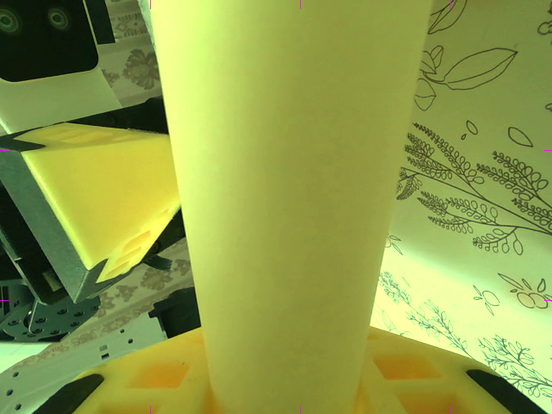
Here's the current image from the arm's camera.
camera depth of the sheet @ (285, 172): 4 cm
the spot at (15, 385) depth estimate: 35 cm
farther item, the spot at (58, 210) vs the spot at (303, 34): the spot at (58, 210)
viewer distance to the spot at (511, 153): 9 cm
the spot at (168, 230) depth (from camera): 16 cm
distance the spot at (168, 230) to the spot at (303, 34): 15 cm
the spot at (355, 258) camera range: 5 cm
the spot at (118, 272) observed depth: 11 cm
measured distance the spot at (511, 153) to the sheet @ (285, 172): 8 cm
